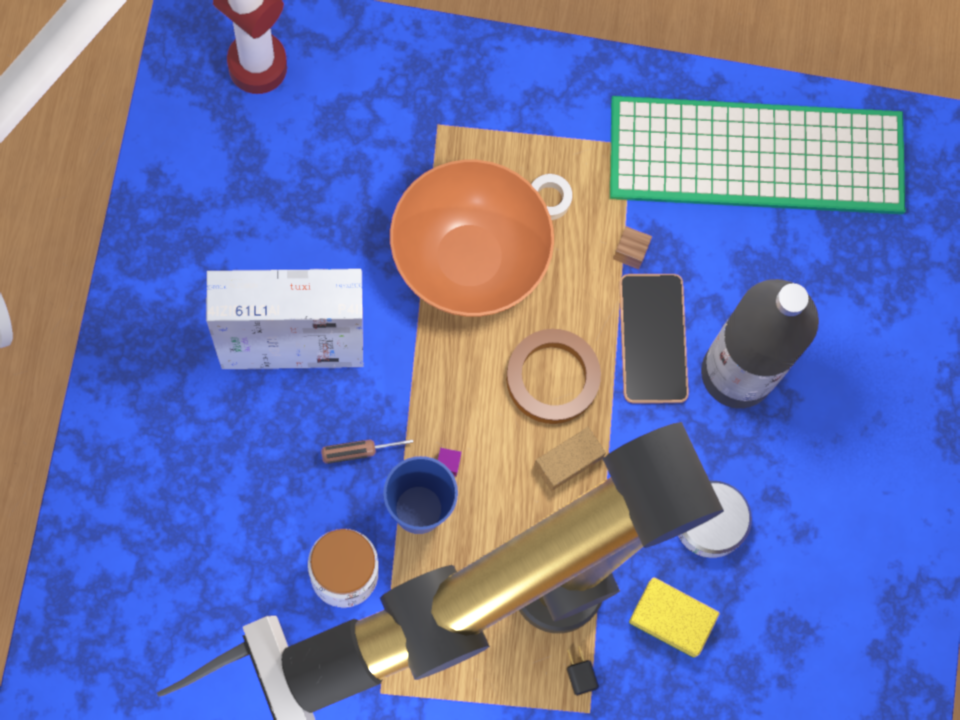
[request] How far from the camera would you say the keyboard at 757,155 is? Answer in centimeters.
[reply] 229 cm.
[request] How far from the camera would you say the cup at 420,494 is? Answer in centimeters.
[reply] 218 cm.
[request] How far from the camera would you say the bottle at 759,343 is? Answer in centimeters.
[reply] 200 cm.
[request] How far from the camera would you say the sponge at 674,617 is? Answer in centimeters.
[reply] 213 cm.
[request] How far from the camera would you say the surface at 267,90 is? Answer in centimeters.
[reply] 229 cm.
